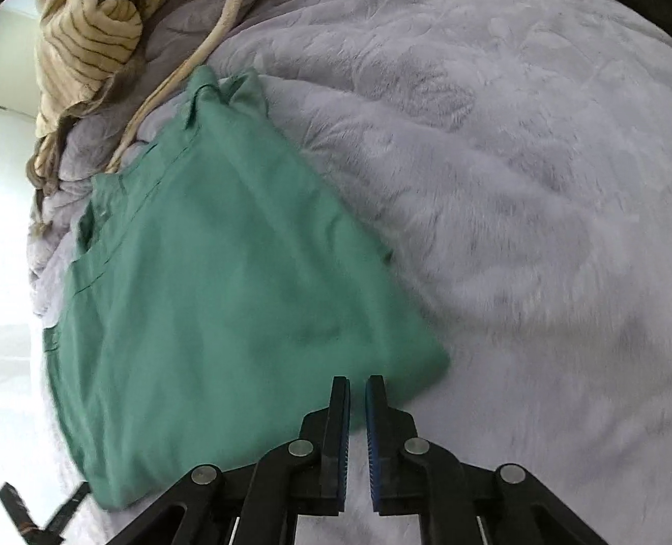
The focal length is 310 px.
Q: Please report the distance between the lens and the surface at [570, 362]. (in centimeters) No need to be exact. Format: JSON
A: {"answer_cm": 10}
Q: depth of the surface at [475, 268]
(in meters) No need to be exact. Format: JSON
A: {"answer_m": 0.12}
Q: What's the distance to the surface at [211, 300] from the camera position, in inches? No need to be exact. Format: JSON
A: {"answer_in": 7}
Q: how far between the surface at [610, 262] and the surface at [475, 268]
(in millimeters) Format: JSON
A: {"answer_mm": 60}
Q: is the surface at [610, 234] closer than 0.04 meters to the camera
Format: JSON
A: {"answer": false}
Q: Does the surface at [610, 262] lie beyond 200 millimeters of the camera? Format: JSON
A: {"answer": false}
